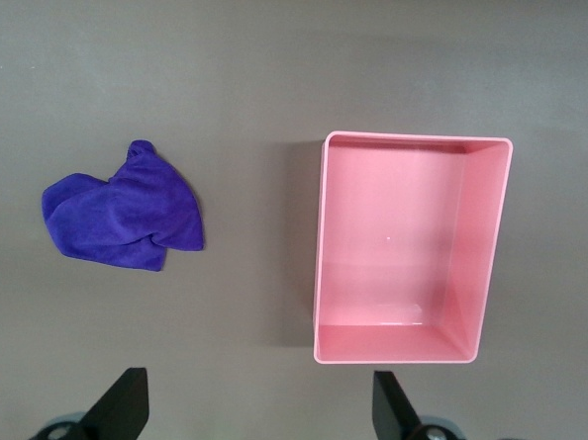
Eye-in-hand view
side offset from the gripper to the empty pink bin at (319,258): Right 5.4 centimeters
the empty pink bin at (319,258) approach depth from the fingertips: 35.1 centimeters
